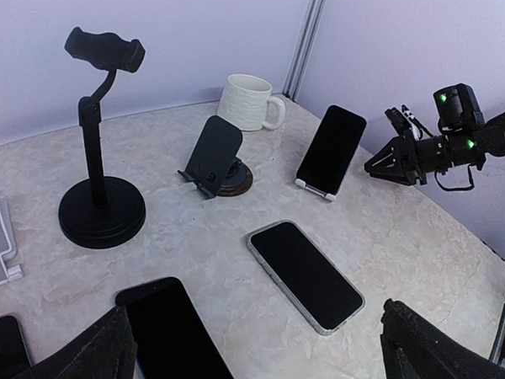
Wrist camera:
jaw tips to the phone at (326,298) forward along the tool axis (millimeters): 150
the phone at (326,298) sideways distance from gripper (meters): 0.080 right
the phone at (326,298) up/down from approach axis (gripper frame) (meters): 0.165 down
